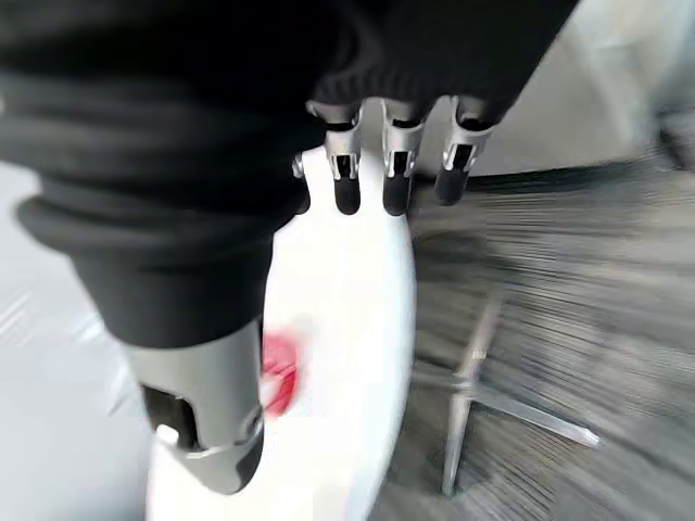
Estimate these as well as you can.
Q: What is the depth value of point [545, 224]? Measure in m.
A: approx. 0.710 meters
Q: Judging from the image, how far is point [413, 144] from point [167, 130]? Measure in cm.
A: approx. 11.6 centimeters
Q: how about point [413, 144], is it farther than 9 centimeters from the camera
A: yes
